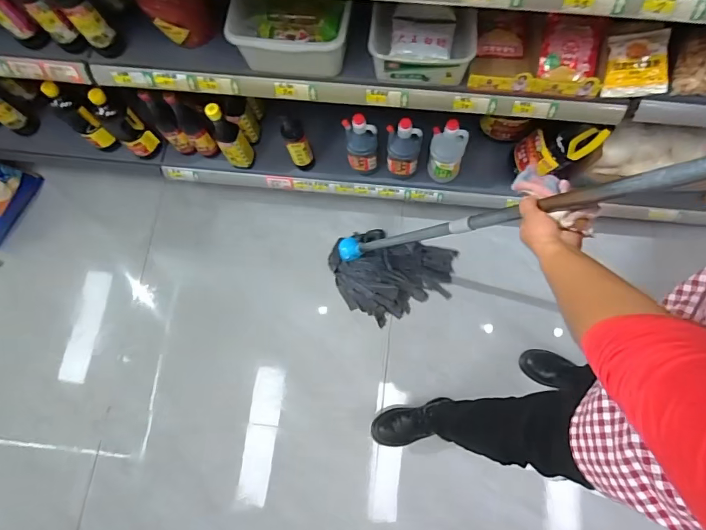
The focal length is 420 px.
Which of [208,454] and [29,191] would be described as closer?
[208,454]

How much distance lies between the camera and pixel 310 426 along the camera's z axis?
46.90 inches

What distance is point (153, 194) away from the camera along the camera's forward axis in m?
1.54

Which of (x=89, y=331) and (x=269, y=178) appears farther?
(x=89, y=331)

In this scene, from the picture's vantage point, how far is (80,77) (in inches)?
39.87

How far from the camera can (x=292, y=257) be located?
134.0 centimetres

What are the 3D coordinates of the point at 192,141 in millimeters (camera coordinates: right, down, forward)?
(-436, -337, 1199)

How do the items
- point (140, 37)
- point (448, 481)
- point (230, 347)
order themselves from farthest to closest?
point (230, 347) → point (448, 481) → point (140, 37)

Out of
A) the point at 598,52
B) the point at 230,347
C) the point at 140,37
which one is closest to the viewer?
the point at 598,52

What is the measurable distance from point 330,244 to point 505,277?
21.82 inches

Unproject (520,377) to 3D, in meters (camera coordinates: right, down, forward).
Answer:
(0.486, 0.324, 1.182)

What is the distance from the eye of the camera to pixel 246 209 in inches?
52.05

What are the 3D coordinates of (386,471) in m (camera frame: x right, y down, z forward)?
(0.094, 0.574, 1.159)

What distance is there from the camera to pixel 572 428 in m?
0.59

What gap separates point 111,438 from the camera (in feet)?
4.18

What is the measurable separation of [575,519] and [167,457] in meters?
1.16

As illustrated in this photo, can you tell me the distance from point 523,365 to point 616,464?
697mm

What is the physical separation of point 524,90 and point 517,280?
587 millimetres

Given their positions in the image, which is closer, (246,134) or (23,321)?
(246,134)

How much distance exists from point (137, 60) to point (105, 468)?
1.09 meters

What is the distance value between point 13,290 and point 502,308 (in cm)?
149.4

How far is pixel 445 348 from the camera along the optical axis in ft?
4.05

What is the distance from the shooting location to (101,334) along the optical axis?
137.4 cm
